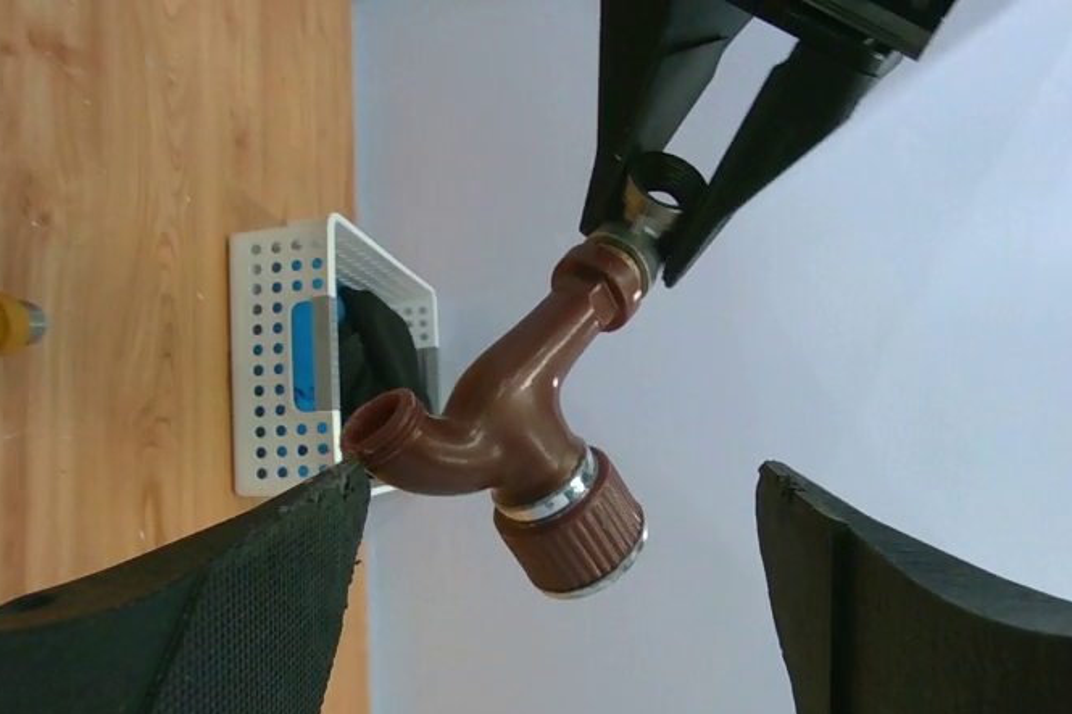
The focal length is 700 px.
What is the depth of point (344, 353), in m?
0.57
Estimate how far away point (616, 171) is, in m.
0.21
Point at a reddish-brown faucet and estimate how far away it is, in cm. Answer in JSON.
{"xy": [498, 444], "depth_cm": 16.9}
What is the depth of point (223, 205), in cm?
50.5
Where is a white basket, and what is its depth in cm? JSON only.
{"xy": [308, 257], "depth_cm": 49.3}
